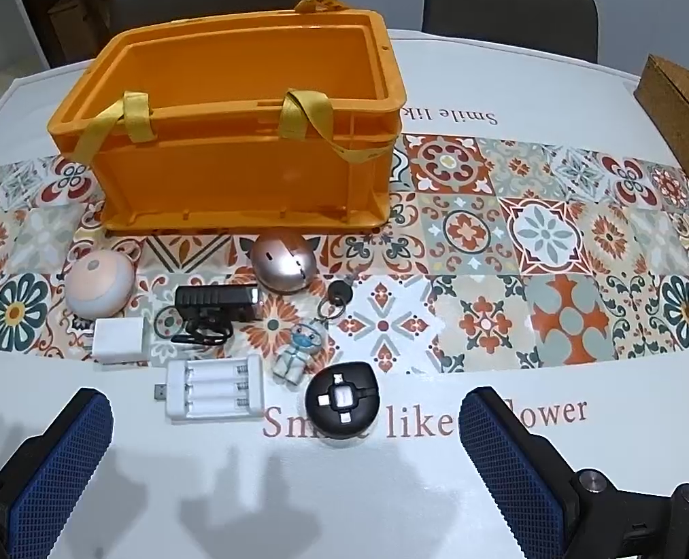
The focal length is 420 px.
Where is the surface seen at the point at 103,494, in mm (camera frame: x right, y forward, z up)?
(-183, 259, -173)

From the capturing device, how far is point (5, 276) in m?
0.357

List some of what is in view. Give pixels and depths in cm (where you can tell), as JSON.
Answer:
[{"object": "orange crate", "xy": [239, 145], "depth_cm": 30.1}, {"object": "black round adapter", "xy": [342, 398], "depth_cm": 29.0}, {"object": "looped cord", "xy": [217, 334]}]

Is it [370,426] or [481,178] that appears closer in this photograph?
[370,426]

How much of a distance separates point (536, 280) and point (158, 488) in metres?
0.380

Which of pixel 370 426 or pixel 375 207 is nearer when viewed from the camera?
pixel 370 426

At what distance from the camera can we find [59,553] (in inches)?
8.89

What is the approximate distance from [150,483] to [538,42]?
897 mm

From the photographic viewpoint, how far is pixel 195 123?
28.3cm

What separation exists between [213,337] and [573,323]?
0.325 metres

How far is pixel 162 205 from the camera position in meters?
0.376

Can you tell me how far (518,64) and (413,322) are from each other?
54.0 cm

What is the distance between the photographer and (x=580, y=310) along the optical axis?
36.5 centimetres

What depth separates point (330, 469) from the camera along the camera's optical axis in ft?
0.943

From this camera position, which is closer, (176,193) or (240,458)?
(240,458)

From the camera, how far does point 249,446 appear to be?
0.960 ft

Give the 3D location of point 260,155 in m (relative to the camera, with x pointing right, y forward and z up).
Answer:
(-0.065, 0.321, 0.100)

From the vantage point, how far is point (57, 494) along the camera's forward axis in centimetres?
6.9
